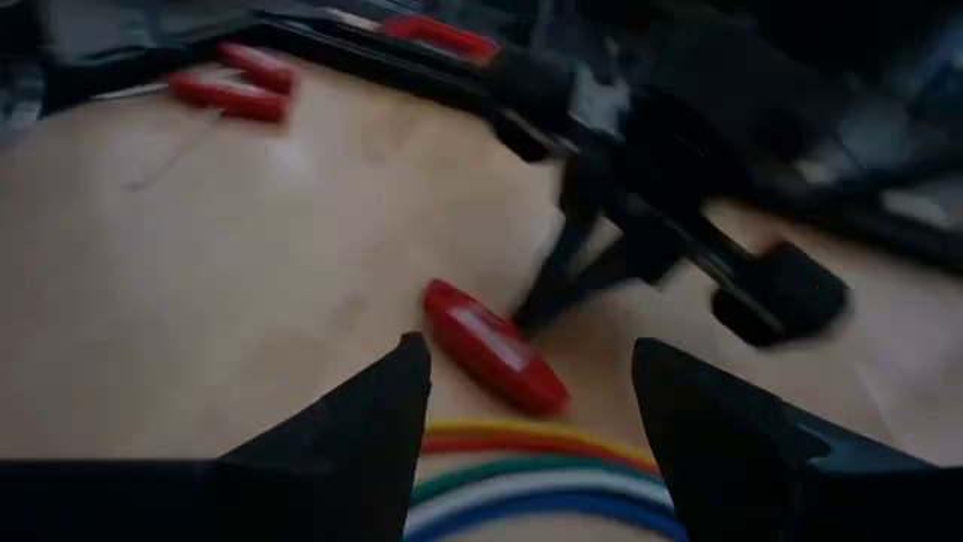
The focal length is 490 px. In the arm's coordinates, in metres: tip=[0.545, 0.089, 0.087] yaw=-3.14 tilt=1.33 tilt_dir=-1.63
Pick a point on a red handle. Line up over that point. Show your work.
Red handle: at (492, 362)
Going straight down, the gripper lands at: (462, 527)
Error right in the picture ≈ 0.007 m
Error up in the picture ≈ 0.061 m
Picture right, in the arm's axes = (cos(yaw), sin(yaw)) = (cos(-3.14), sin(-3.14)) = (-1.000, -0.002)
Picture up, in the arm's axes = (-sin(yaw), cos(yaw)) = (0.002, -1.000)
Move = error right × picture right + error up × picture up = 0.007 × (-1.000, -0.002) + 0.061 × (0.002, -1.000) = (-0.007, -0.061) m
Goal = tip + move = (0.545, 0.089) + (-0.007, -0.061) = (0.538, 0.028) m
Length of the move = √((-0.007)² + (-0.061)²) = 0.061 m
Lined up already (within 0.02 m)? 0.061 ≥ 0.02, so no
